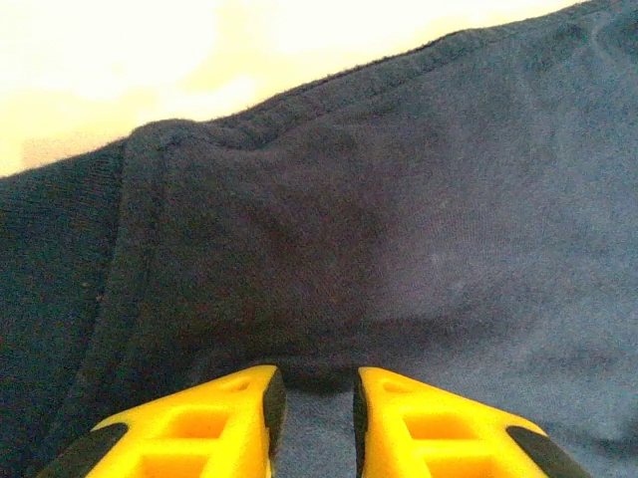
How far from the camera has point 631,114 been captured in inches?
5.02

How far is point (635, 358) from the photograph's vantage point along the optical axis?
0.142 metres

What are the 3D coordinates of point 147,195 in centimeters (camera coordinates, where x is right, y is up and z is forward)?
(-3.4, 1.0, 8.0)

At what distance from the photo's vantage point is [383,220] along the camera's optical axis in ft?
0.328

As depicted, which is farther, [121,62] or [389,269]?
[389,269]

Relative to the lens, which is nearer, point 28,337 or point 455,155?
point 28,337

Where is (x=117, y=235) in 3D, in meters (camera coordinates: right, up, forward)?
(-0.040, 0.001, 0.081)

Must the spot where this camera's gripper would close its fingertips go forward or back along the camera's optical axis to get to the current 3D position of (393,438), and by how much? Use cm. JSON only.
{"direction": "back", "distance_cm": 3.3}

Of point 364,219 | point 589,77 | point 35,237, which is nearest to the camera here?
point 35,237

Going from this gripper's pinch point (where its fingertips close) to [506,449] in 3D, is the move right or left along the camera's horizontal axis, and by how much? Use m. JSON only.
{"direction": "right", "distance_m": 0.028}

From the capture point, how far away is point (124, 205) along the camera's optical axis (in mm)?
79

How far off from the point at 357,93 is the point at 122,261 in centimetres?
6.5

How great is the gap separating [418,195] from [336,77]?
0.036 meters

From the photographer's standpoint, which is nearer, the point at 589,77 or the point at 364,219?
the point at 364,219

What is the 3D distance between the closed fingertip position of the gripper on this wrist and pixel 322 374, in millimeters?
4

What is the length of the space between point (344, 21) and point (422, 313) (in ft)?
0.250

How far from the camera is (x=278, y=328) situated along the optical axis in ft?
0.305

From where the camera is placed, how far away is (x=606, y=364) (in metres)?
0.137

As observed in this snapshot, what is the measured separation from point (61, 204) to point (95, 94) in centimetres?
2.3

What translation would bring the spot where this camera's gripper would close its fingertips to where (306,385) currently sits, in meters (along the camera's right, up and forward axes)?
(-0.002, -0.001, 0.003)

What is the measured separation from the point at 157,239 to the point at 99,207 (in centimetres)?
1.3

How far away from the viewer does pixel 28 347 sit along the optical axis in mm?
77

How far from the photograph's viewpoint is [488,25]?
10.5 cm

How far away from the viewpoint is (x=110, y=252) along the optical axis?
81 millimetres

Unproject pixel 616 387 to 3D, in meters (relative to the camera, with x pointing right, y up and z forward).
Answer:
(0.110, -0.053, 0.140)

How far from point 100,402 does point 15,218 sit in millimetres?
41

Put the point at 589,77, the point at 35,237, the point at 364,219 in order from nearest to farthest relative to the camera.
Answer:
the point at 35,237, the point at 364,219, the point at 589,77
